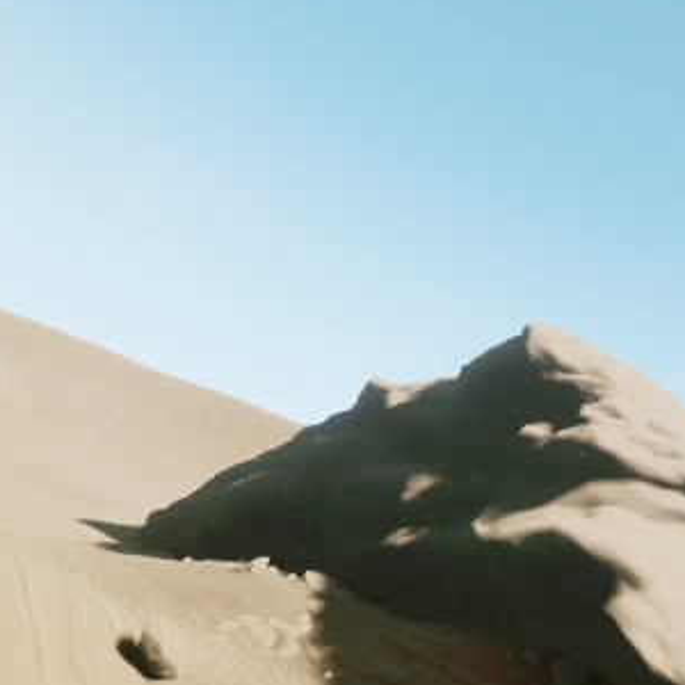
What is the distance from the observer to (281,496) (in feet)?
137

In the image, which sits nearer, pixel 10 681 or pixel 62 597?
pixel 10 681

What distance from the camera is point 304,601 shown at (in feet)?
97.1

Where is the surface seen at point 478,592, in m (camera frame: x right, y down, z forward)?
(5.61, 10.05, 28.49)

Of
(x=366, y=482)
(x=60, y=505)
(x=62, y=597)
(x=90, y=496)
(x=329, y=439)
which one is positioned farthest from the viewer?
(x=90, y=496)

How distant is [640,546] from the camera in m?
24.5

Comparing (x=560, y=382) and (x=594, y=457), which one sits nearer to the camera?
(x=594, y=457)

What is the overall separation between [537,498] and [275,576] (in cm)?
1180

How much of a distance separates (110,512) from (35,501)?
24.3 ft

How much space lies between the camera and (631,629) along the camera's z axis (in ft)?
69.2

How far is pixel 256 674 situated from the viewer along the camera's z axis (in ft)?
77.1

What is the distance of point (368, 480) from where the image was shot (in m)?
38.1

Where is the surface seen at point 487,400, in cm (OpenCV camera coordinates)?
(925, 368, 4411)

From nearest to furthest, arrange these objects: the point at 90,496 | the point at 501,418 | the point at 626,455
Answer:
1. the point at 626,455
2. the point at 501,418
3. the point at 90,496

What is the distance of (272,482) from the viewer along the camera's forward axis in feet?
140

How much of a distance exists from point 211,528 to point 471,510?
14508 millimetres

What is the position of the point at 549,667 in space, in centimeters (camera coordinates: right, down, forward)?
(720, 1122, 2393)

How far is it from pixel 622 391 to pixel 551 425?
5958 mm

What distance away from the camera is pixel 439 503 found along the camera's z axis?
116 ft

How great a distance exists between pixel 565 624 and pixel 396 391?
27501 millimetres

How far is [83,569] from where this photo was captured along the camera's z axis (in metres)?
30.8

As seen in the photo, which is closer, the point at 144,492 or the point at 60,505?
the point at 60,505

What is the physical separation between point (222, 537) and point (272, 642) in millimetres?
14658
